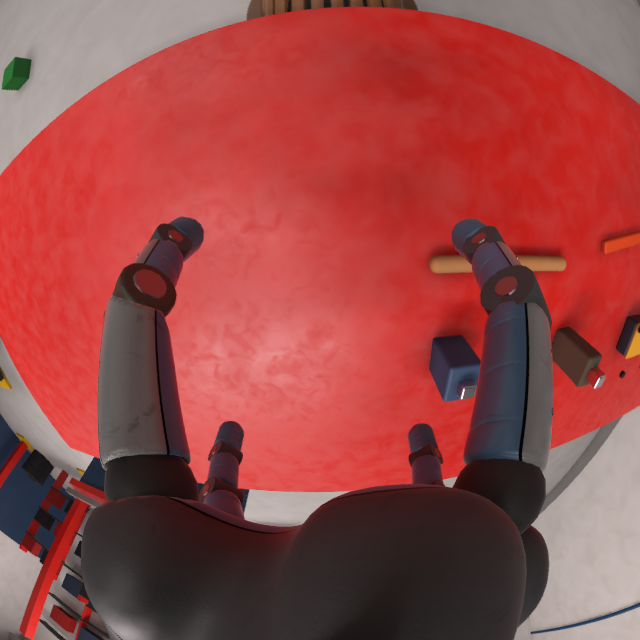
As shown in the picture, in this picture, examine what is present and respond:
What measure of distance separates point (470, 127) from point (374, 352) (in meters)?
0.333

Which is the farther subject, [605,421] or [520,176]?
[605,421]

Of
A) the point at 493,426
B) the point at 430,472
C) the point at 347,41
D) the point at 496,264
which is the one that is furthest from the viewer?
the point at 347,41

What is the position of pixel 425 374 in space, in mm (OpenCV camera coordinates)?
(166, 86, 403)

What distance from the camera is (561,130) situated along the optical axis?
21.1cm

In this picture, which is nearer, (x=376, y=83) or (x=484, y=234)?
(x=484, y=234)

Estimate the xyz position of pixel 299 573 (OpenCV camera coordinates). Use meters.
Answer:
(-0.002, 0.029, 0.022)

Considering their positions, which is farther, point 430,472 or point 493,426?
point 430,472

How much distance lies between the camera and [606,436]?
5.641ft

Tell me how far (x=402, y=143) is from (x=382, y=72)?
0.309ft

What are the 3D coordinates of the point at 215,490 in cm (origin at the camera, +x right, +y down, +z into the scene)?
(-6.2, 10.1, 13.2)

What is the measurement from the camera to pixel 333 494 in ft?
7.019

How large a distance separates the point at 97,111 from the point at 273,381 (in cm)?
51.8

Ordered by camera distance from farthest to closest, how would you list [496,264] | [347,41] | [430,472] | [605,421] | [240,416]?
1. [605,421]
2. [240,416]
3. [347,41]
4. [430,472]
5. [496,264]

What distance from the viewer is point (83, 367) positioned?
0.443 metres

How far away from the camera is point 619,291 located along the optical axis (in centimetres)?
31.0

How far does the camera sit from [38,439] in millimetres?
2622

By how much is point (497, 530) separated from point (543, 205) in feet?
1.396

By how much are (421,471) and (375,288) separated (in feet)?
0.772

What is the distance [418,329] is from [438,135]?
258 millimetres

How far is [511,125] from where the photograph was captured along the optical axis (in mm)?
226

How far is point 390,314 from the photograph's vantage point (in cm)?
35.8

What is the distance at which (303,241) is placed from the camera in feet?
1.044
